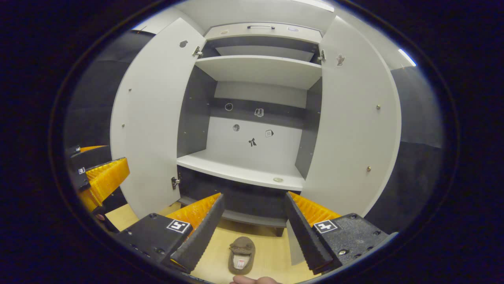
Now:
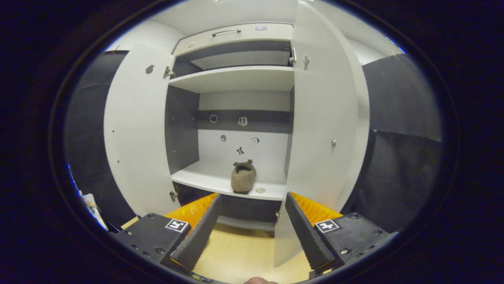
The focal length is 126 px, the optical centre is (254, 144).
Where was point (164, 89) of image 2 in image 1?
[191, 66]
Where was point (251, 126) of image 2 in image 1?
[266, 118]
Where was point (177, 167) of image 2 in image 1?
[184, 151]
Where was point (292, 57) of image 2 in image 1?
[320, 57]
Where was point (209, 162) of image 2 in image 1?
[218, 150]
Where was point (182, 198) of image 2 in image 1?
[182, 186]
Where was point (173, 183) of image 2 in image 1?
[177, 167]
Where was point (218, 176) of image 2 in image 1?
[226, 163]
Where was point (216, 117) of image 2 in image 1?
[232, 106]
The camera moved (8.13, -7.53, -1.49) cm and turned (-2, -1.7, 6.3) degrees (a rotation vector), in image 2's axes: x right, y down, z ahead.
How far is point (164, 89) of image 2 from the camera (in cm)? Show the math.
Match in image 1: (191, 66)
Lens distortion: too large to triangulate
Estimated depth ≈ 35.2 cm
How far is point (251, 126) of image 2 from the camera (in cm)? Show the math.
Match in image 1: (266, 118)
Lens distortion: small
With the camera's turn undone = (266, 118) rotated by (2, 1.7, -6.3) degrees = (267, 112)
Parallax in x = 267 − 251 = 16 px
Pixels from centre = 267 − 254 = 13 px
Depth = (focal length × move right − pixels from centre × move ahead) / parallax = (126 × 8.13 − 13 × (-1.49)) / 16 = (1024.38 − (-19.37)) / 16 = 1043.75 / 16 = 65.2 cm
